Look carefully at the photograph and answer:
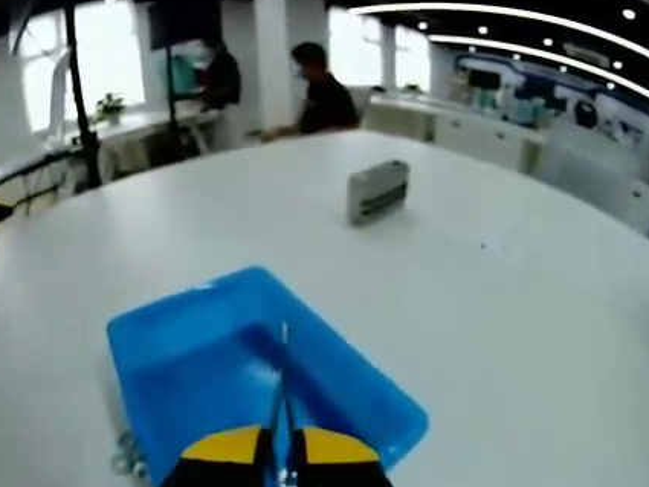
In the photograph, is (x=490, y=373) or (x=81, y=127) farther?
(x=81, y=127)

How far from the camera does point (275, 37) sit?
10.539 ft

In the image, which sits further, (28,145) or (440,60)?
(440,60)

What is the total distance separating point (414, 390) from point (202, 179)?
560 mm

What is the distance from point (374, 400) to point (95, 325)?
25.2 cm

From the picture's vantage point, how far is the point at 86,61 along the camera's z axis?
2611 mm

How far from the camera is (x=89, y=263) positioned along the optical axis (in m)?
0.330

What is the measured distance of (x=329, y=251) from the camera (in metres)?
0.373

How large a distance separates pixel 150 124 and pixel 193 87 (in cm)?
46.7

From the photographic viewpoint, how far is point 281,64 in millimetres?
3346

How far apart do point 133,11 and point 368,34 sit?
368.6 cm

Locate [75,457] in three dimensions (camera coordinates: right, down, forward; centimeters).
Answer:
(-15.6, 13.7, 12.7)

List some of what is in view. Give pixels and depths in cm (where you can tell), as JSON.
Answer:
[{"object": "tweezers", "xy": [281, 391]}, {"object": "container", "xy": [229, 354], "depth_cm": 22.5}]

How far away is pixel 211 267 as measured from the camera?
13.06 inches

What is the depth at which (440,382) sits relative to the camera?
0.214 m

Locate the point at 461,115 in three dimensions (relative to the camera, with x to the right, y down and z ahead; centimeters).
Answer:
(112.9, -103.4, 230.8)

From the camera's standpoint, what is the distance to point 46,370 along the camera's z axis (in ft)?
0.599

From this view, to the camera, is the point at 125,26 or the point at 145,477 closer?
the point at 145,477
